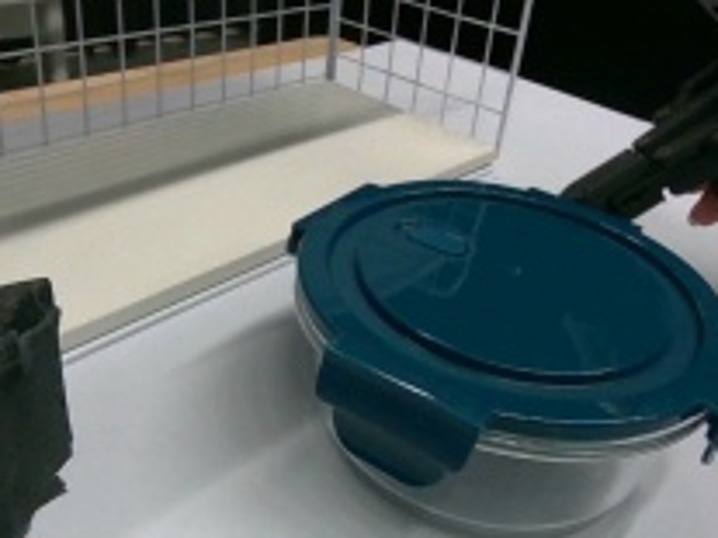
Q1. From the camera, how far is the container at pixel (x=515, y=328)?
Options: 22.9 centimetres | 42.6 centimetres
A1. 22.9 centimetres

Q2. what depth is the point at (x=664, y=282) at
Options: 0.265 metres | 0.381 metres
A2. 0.265 metres

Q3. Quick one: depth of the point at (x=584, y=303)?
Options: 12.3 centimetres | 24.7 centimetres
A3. 24.7 centimetres

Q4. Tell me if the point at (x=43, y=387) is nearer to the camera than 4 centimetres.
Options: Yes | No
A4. No

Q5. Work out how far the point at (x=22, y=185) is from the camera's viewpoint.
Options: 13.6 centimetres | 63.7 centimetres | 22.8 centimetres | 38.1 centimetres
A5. 38.1 centimetres

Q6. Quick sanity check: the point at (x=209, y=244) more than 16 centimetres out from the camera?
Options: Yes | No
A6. Yes

